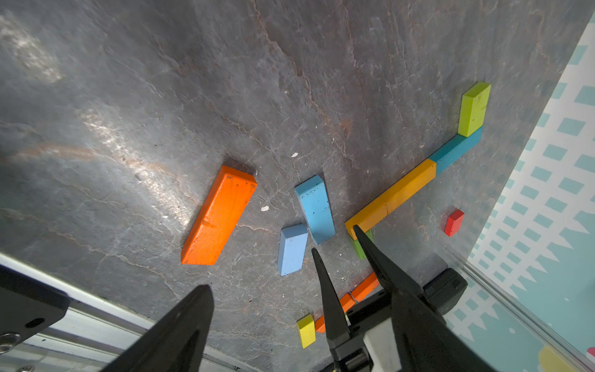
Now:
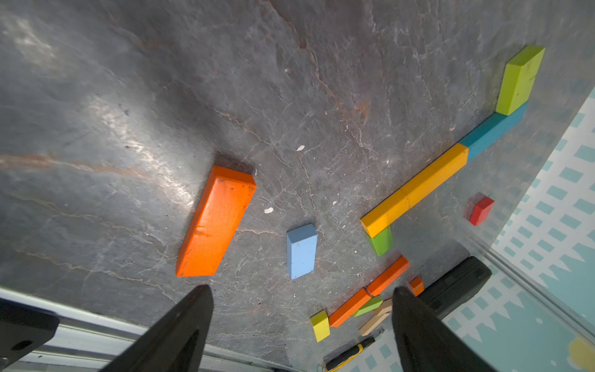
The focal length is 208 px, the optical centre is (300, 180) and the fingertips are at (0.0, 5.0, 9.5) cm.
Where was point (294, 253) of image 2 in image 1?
[287, 248]
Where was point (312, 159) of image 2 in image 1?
[304, 165]
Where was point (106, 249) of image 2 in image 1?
[123, 235]
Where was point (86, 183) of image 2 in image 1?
[118, 174]
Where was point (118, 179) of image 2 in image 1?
[144, 172]
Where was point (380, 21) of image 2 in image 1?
[359, 58]
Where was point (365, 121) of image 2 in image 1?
[348, 135]
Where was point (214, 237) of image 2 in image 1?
[217, 228]
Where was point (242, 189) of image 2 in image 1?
[245, 186]
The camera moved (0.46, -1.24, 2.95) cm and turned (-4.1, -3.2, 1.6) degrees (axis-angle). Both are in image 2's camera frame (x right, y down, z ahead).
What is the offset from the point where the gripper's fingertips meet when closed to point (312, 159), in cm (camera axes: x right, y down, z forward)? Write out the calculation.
Same point in image 1: (304, 165)
Lens distortion: small
Without the rotation = (304, 165) rotated by (4.1, 3.2, -1.6) degrees = (315, 150)
Disparity in y = 150 - 159 = -9 px, too small to triangulate
Depth by eye ≈ 17.3 cm
Right of the camera ≈ 1.1 cm
Down from the camera ≈ -1.6 cm
Offset = (right, down, depth) - fingertips = (1.1, -1.6, 17.3) - (0.0, 5.0, 9.5) = (1.1, -6.6, 7.8) cm
Between the fingers? no
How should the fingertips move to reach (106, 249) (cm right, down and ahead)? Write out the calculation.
Same point in image 1: (123, 235)
Lens distortion: small
Without the rotation = (123, 235) rotated by (4.1, 3.2, -1.6) degrees = (146, 222)
Disparity in x = 146 - 106 = 40 px
Pixels from centre = 146 - 300 = -154 px
Depth = (focal length * move right - pixels from centre * move ahead) / disparity = (208 * 0.46 - (-154) * 2.95) / 40 = (95.68 - (-454.3)) / 40 = 549.98 / 40 = 13.7 cm
Right of the camera ≈ -12.8 cm
Down from the camera ≈ 4.3 cm
Offset = (right, down, depth) - fingertips = (-12.8, 4.3, 13.7) - (0.0, 5.0, 9.5) = (-12.8, -0.7, 4.2) cm
Between the fingers? no
